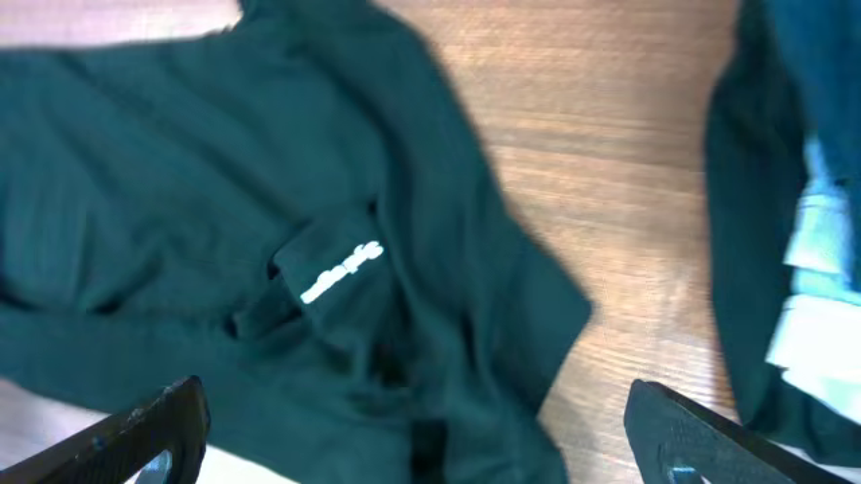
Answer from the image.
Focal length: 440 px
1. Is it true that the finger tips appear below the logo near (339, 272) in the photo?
yes
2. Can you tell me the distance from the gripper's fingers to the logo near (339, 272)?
19.6 cm
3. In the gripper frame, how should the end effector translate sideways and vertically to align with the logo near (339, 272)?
left by 5.7 cm and down by 6.5 cm
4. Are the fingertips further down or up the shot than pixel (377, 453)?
up
